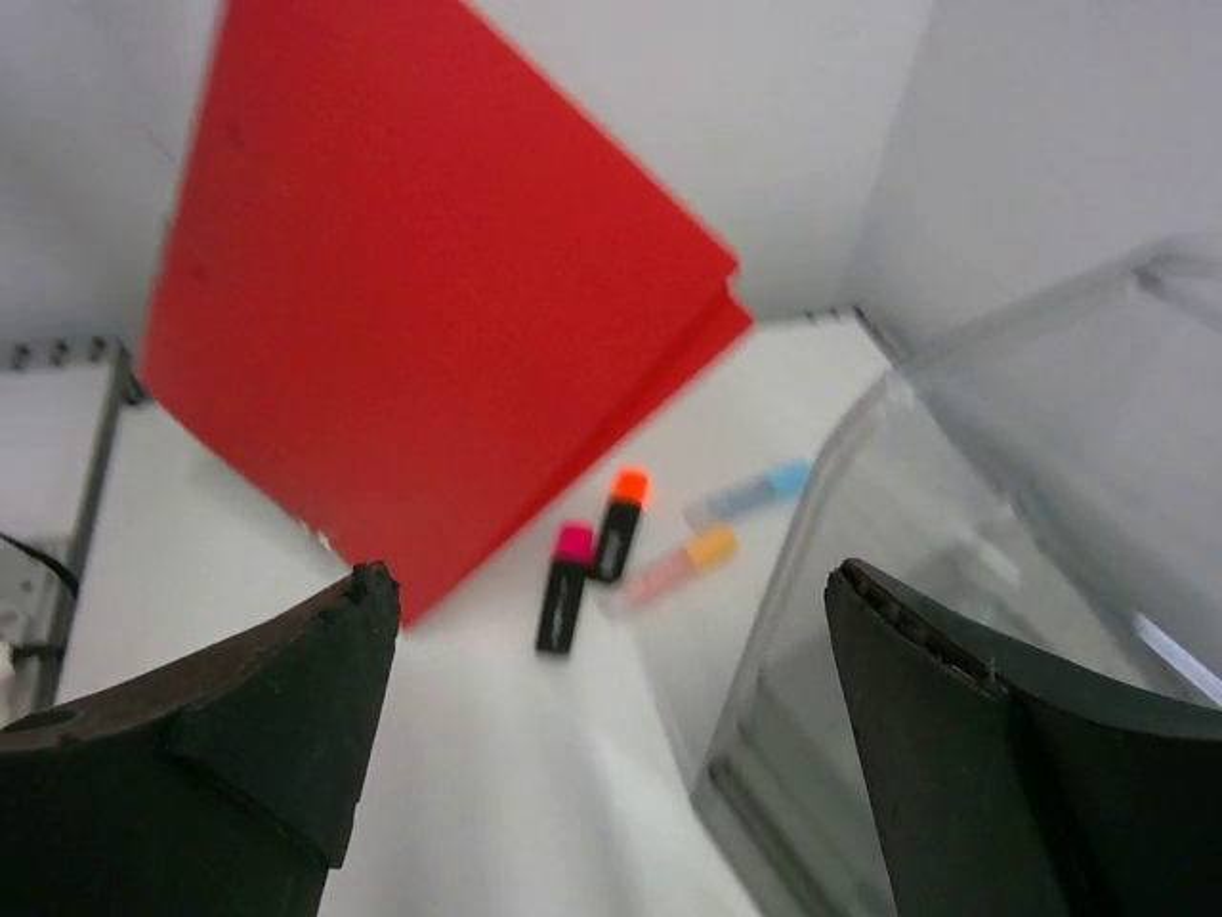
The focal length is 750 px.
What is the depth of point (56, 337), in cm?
67.0
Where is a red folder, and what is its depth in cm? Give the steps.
Location: (421, 306)
Edges: (203, 99), (593, 464)
Apparent span = √((593 - 203)² + (464 - 99)²) = 534 px
Actual span ≈ 23.5 cm
Depth = focal length · actual span / apparent span = 750 · 23.5 / 534 = 33.0 cm
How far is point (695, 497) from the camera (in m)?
0.599
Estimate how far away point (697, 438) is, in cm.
64.6
